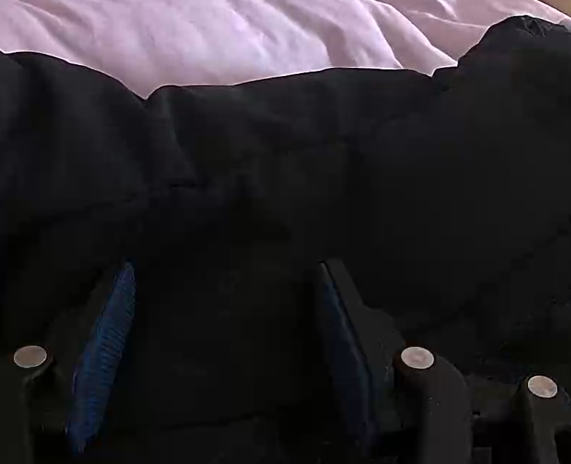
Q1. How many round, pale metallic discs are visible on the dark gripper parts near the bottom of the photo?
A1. There are three round, pale metallic discs visible.

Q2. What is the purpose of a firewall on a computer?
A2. A firewall monitors network traffic and blocks connections that are not permitted.

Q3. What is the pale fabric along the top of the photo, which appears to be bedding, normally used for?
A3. Covering a bed

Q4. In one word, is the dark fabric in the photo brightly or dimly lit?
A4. Dimly

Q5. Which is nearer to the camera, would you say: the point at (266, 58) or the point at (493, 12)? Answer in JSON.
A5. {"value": "point at (266, 58)"}

